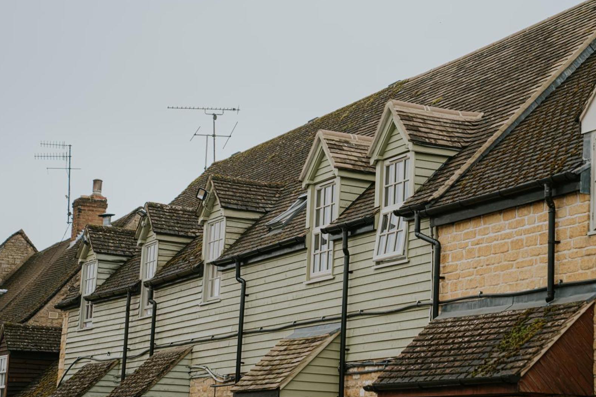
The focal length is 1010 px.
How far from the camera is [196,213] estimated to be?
26711mm

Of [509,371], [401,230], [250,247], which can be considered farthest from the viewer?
[250,247]

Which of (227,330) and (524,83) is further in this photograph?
(227,330)

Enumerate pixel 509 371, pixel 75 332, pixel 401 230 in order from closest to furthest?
1. pixel 509 371
2. pixel 401 230
3. pixel 75 332

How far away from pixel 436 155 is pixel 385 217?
1364mm

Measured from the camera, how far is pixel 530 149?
1457cm

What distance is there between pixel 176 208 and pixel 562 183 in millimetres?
15893

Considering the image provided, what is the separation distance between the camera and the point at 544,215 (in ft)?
43.8

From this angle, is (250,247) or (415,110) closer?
(415,110)

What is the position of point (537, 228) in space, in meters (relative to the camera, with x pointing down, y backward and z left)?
(0.40, -13.43, -3.20)

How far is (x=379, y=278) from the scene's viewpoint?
16844 mm

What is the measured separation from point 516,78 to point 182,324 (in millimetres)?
10167

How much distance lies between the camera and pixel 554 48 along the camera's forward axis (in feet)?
60.5

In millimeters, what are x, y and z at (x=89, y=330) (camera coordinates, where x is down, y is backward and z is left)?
(3857, -29746, 6090)

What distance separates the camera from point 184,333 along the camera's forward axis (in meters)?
23.9

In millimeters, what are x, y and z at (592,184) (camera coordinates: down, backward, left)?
(-177, -12534, -3681)

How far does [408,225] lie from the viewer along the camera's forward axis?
16.2m

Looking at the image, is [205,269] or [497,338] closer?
[497,338]

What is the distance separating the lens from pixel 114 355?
90.9ft

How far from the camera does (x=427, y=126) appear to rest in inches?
666

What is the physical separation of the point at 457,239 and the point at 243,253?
7.10m

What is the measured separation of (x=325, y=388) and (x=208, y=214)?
750 centimetres

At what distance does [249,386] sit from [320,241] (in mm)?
3169
